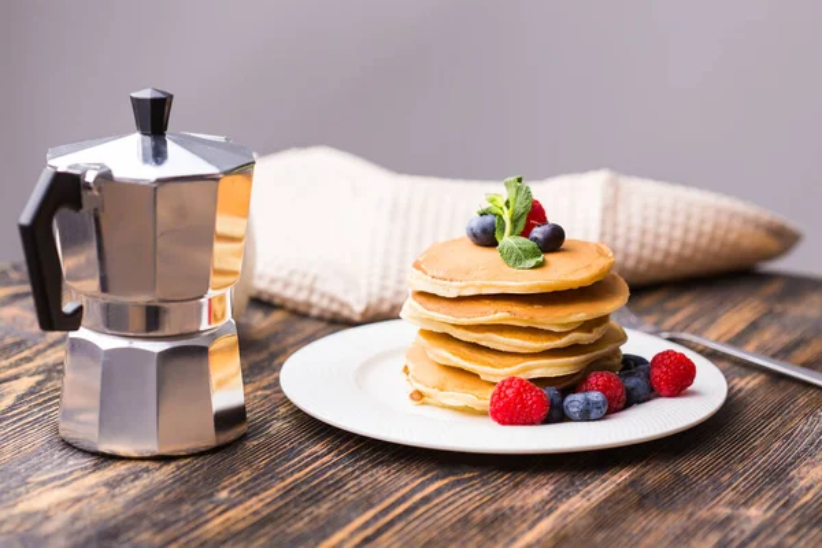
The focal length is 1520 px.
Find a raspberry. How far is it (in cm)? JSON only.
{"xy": [518, 403], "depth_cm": 65.2}
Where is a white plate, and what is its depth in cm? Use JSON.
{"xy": [387, 410], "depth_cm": 66.9}
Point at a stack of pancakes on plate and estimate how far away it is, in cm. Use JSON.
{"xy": [510, 319], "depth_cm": 67.2}
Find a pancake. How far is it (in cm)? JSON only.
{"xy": [525, 306], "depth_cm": 67.6}
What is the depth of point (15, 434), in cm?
66.5
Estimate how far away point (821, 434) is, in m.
0.675
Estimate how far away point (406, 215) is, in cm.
88.5
